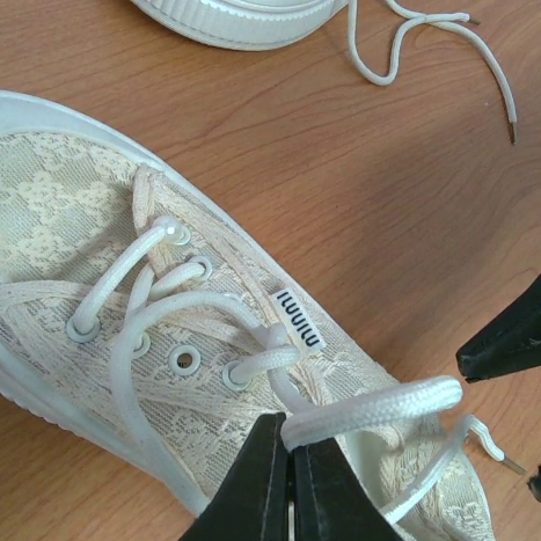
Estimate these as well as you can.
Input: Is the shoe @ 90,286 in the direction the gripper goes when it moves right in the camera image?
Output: no
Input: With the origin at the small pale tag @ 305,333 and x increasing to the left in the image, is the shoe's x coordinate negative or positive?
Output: positive
